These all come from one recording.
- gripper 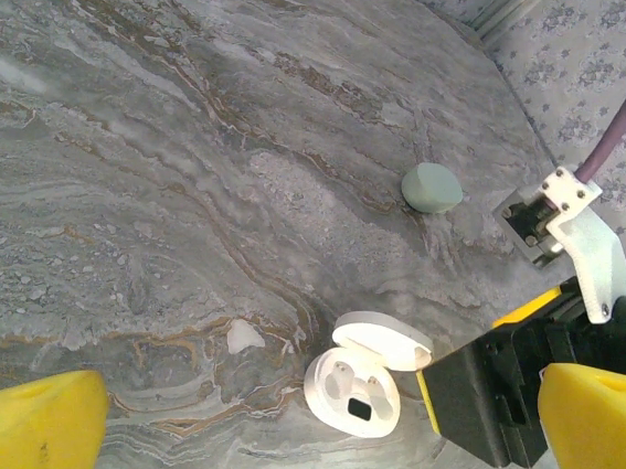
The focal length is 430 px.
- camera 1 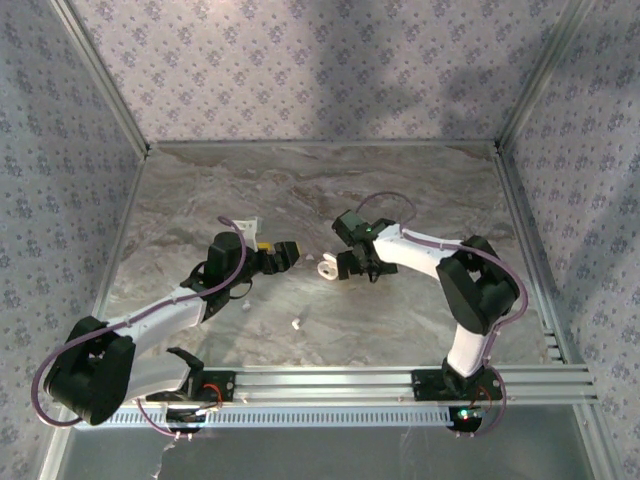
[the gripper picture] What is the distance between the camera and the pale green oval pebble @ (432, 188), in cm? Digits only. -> 35.9
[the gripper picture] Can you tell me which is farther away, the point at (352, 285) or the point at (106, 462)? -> point at (352, 285)
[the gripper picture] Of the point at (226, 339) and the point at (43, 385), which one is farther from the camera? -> point at (226, 339)
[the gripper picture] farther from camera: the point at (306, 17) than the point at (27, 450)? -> Yes
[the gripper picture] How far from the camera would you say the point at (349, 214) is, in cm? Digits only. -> 32.2
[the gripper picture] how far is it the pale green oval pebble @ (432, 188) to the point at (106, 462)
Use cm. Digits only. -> 29.1
